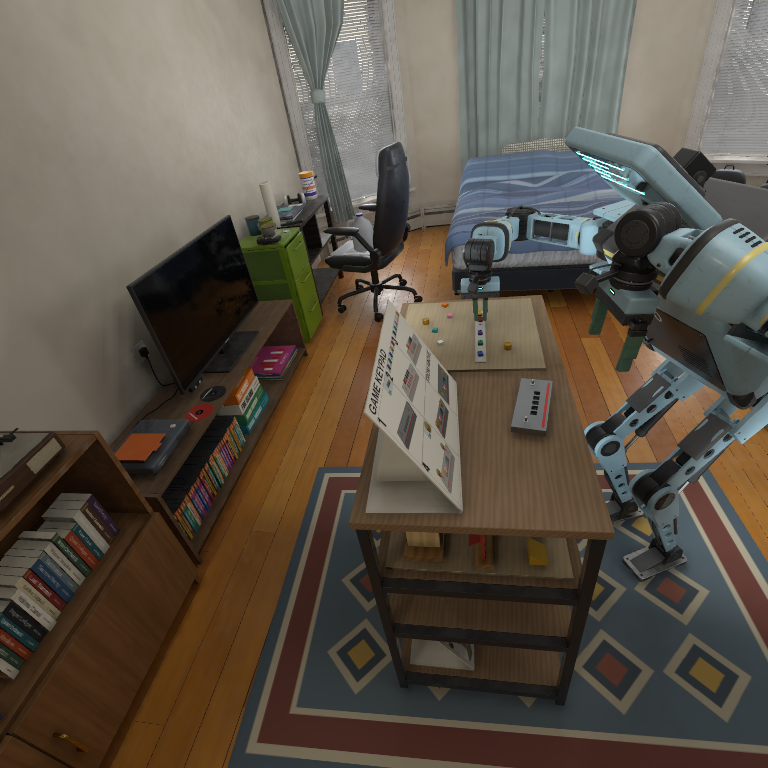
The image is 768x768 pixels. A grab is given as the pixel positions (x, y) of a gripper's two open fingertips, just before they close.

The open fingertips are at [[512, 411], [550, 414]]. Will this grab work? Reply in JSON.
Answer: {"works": true}

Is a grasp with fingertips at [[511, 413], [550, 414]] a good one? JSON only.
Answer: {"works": true}

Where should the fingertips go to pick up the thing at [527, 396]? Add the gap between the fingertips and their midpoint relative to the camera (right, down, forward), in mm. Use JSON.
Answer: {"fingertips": [[513, 405], [552, 410]], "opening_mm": 90, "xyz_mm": [358, 58, 1076]}

